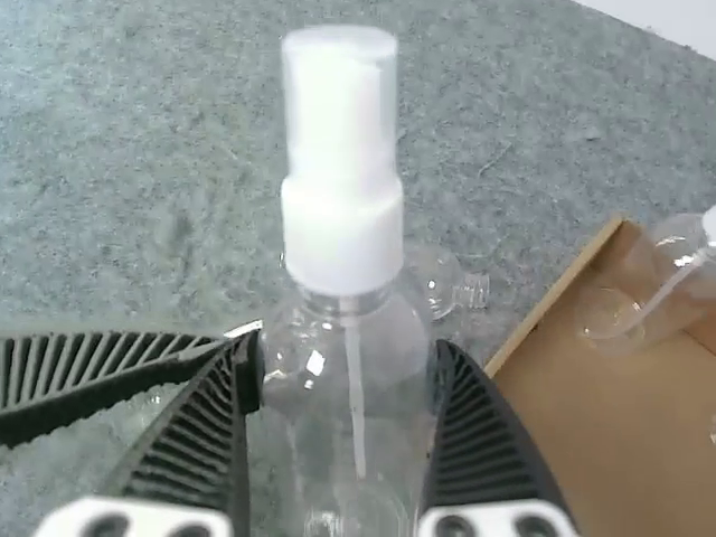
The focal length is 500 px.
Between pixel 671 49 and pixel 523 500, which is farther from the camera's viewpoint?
pixel 671 49

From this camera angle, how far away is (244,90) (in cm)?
36.6

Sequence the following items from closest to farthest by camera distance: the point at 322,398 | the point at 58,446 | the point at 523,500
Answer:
the point at 523,500
the point at 322,398
the point at 58,446

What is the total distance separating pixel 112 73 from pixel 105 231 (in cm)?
13.7

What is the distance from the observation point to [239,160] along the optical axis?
1.109 feet

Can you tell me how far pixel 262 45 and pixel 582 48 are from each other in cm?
24.5

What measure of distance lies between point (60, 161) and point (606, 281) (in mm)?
361

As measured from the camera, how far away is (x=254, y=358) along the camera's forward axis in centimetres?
12.2

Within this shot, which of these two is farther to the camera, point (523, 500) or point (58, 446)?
point (58, 446)

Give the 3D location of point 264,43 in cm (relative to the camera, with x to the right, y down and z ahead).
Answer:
(-7.9, -17.2, 38.6)

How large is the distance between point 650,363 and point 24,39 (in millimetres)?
502

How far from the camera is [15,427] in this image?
0.126m

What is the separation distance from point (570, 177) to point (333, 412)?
11.11 inches

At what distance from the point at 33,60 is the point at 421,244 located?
0.331 metres

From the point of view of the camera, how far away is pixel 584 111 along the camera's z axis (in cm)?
36.6

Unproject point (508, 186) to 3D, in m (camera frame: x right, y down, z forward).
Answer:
(0.094, -0.056, 0.338)

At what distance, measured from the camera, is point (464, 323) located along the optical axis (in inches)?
11.70

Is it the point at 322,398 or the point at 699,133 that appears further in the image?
the point at 699,133

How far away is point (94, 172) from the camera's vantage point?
1.105 ft

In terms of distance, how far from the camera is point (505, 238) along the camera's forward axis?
0.320 m

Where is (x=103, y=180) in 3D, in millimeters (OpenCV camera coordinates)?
(-174, -58, 334)

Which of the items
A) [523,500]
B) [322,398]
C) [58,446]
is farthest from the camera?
[58,446]

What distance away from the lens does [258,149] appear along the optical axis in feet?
1.123
